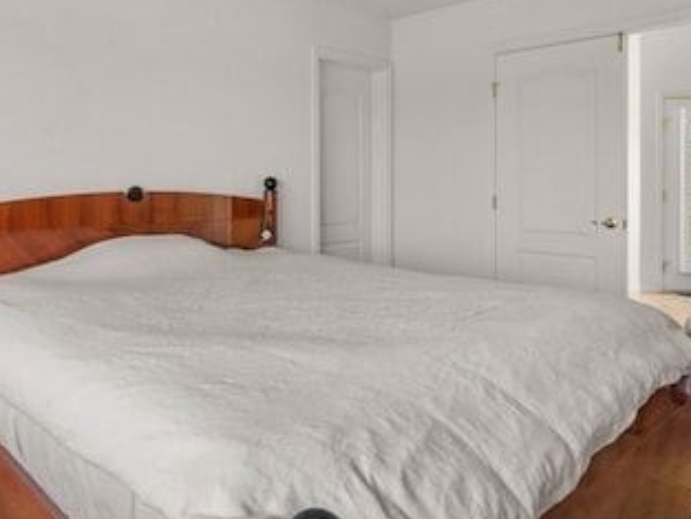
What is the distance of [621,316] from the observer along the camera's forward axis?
1973 mm

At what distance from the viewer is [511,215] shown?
14.1ft

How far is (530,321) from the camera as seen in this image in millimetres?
1811

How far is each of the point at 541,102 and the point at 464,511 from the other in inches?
137

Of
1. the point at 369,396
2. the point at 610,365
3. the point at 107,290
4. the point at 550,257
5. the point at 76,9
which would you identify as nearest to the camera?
the point at 369,396

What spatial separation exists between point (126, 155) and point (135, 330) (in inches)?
61.7

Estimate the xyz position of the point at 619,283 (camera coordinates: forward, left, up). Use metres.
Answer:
(3.92, -1.56, -0.11)

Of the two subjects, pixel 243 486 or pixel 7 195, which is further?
pixel 7 195

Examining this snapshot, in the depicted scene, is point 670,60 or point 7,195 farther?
point 670,60

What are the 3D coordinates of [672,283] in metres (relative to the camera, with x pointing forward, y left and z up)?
(6.99, -3.28, -0.18)

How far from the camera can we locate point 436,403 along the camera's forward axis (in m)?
1.24

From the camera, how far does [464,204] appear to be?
4.47 meters

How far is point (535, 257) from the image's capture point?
4242 mm

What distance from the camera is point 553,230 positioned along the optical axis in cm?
414

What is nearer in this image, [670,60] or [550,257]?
[550,257]

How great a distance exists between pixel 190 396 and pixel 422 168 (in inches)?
145

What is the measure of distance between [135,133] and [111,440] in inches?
87.4

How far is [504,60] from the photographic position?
13.6 ft

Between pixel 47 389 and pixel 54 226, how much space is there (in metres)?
1.56

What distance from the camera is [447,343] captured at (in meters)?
1.58

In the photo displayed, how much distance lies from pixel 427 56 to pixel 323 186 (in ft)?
4.18

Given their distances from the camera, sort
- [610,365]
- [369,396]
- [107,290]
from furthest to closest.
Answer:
1. [107,290]
2. [610,365]
3. [369,396]

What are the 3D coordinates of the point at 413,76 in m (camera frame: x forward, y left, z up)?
(4.54, -0.49, 1.40)
